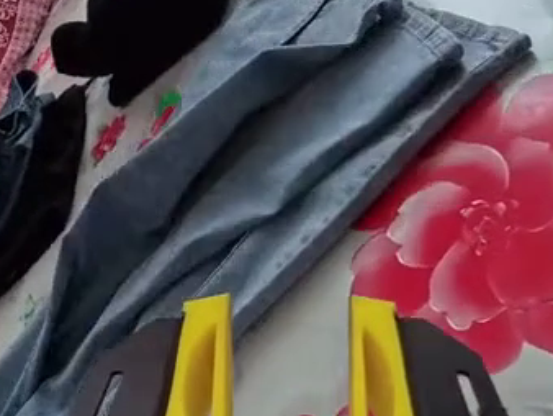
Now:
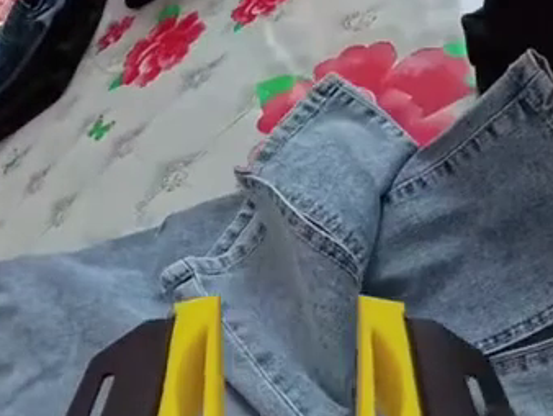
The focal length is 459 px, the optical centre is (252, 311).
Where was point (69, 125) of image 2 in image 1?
hidden
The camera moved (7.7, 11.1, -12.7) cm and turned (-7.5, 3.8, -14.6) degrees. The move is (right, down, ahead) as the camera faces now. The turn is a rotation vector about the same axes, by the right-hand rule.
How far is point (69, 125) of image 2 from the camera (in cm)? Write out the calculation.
In image 1: hidden, so can't triangulate
Depth ≈ 80.8 cm
